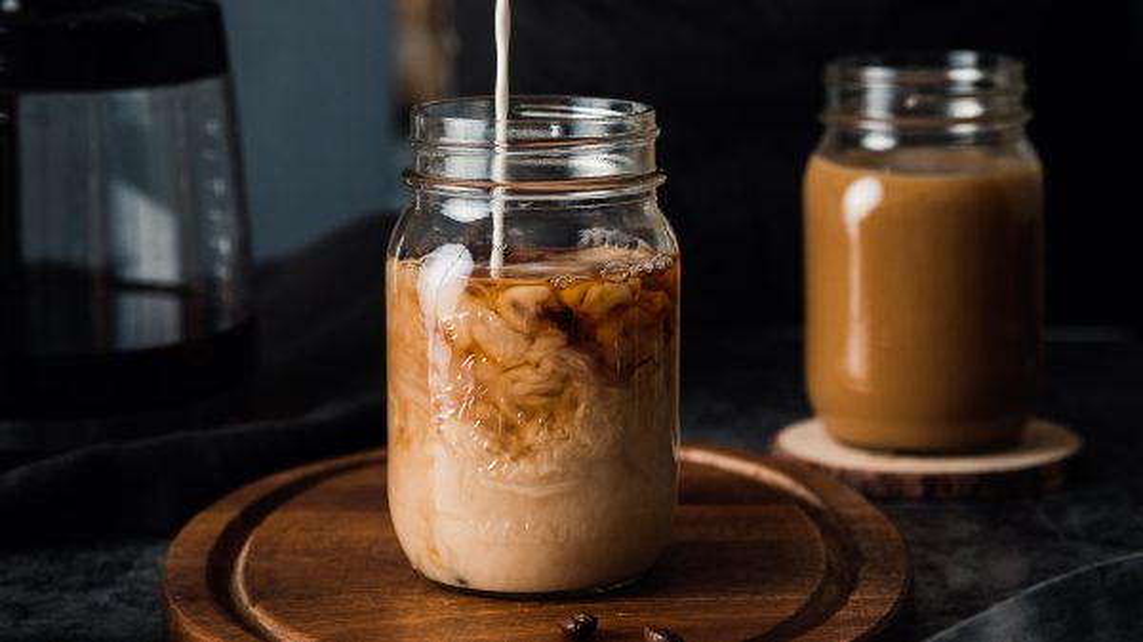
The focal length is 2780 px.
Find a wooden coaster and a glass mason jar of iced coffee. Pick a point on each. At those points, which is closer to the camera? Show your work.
Wooden coaster: pixel (936, 469), depth ≈ 91.4 cm
Glass mason jar of iced coffee: pixel (534, 349), depth ≈ 74.9 cm
Depths: 74.9 < 91.4
Closer: glass mason jar of iced coffee
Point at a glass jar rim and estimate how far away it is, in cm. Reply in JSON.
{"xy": [530, 120], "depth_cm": 75.5}
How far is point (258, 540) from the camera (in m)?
0.81
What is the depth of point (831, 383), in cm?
94.8
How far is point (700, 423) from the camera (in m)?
1.01
